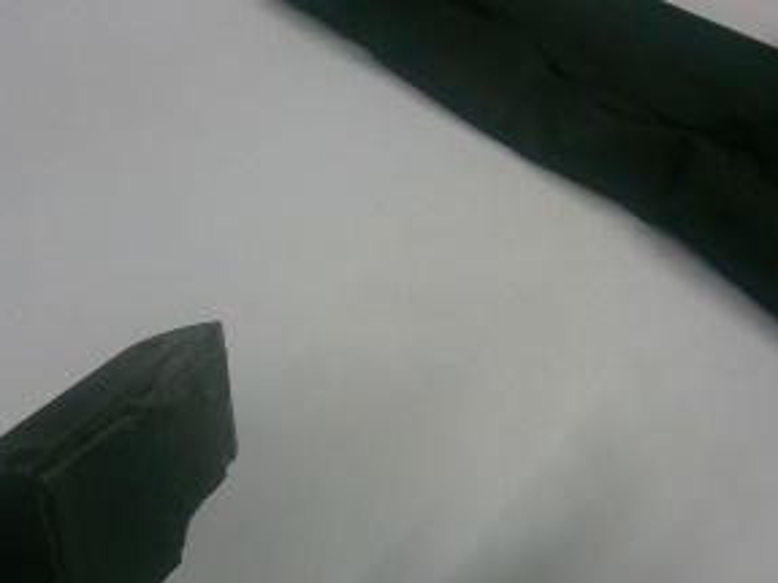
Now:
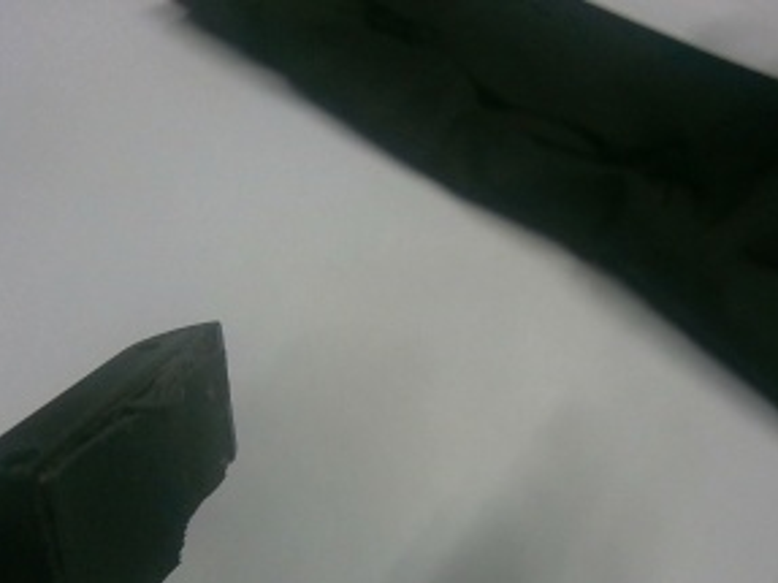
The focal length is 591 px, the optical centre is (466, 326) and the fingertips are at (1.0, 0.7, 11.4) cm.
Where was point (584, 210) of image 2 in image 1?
[649, 172]
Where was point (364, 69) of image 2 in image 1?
[442, 42]
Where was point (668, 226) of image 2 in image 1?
[732, 188]
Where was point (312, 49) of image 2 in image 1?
[394, 24]
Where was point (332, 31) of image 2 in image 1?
[413, 7]
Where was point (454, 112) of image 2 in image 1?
[526, 83]
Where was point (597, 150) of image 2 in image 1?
[662, 120]
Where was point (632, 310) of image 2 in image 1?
[694, 269]
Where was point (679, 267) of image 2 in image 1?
[741, 227]
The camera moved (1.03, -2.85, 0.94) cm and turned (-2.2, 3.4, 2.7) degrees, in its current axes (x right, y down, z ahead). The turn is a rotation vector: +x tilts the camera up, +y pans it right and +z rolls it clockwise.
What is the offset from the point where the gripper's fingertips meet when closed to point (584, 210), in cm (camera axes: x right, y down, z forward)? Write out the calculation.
In image 1: (649, 172)
Lens distortion: small
Without the rotation = (649, 172) rotated by (2.2, -3.4, -2.7) degrees = (605, 143)
Disparity in y = 143 - 210 = -67 px
Pixels from centre = 143 - 326 = -183 px
Depth = (focal length * move down - pixels from centre * move ahead) / disparity = (591 * (-2.85) - (-183) * 0.94) / (-67) = (-1684.35 - (-172.02)) / (-67) = -1512.33 / (-67) = 22.6 cm
Right of the camera = (x - centre x) * depth / focal length = (584 - 466) * 22.6 / 591 = 4.5 cm
Down from the camera = (y - centre y) * depth / focal length = (210 - 326) * 22.6 / 591 = -4.4 cm
From the fingertips = (right, down, depth) - fingertips = (4.5, -4.4, 22.6) - (1.0, 0.7, 11.4) = (3.5, -5.1, 11.2) cm
Would the fingertips close on that exact spot? no
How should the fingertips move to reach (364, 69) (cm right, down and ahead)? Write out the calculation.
In image 1: (442, 42)
Lens distortion: small
Without the rotation = (442, 42) rotated by (2.2, -3.4, -2.7) degrees = (392, 14)
Disparity in y = 14 - 69 = -55 px
Pixels from centre = 14 - 326 = -312 px
Depth = (focal length * move down - pixels from centre * move ahead) / disparity = (591 * (-2.85) - (-312) * 0.94) / (-55) = (-1684.35 - (-293.28)) / (-55) = -1391.07 / (-55) = 25.3 cm
Right of the camera = (x - centre x) * depth / focal length = (364 - 466) * 25.3 / 591 = -4.4 cm
Down from the camera = (y - centre y) * depth / focal length = (69 - 326) * 25.3 / 591 = -11.0 cm
From the fingertips = (right, down, depth) - fingertips = (-4.4, -11.0, 25.3) - (1.0, 0.7, 11.4) = (-5.4, -11.7, 13.9) cm
Would the fingertips close on that exact spot? no
